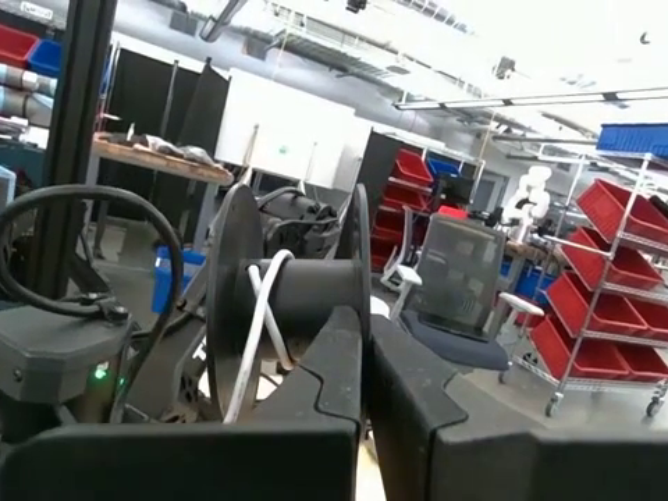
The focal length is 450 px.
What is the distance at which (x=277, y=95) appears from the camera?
474.1 cm

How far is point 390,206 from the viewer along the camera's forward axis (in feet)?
15.821

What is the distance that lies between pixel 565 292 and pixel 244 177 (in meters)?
3.255

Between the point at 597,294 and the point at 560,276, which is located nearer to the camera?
the point at 597,294

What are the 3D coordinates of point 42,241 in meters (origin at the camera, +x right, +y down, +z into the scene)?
(-0.318, -0.010, 0.477)

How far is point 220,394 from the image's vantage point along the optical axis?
0.109m

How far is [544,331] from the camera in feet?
10.624

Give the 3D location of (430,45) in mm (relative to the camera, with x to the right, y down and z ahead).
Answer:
(1015, -2167, 4786)

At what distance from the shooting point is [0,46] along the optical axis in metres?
3.245

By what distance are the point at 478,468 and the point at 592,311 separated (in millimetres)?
3351

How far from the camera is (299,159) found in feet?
16.329

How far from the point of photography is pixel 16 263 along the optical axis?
7.682 feet

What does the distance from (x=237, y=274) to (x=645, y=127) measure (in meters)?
3.478

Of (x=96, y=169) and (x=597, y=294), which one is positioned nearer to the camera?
(x=96, y=169)

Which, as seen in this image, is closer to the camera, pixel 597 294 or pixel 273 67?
pixel 597 294

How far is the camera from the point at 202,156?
2.301 metres

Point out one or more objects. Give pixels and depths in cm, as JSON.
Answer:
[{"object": "reel", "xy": [288, 301], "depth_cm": 12.2}]

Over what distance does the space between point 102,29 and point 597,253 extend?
313.4 centimetres
